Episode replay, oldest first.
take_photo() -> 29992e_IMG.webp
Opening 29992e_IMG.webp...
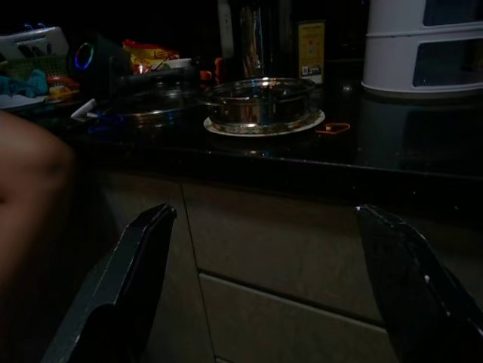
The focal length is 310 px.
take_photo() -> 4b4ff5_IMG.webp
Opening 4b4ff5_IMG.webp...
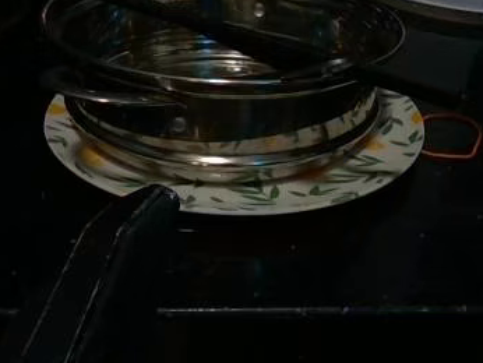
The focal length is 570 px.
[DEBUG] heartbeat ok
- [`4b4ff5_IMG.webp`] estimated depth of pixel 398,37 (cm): 26.3
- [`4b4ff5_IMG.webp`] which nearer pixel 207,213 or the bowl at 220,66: pixel 207,213
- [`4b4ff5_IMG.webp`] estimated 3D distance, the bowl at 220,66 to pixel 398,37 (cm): 9.4
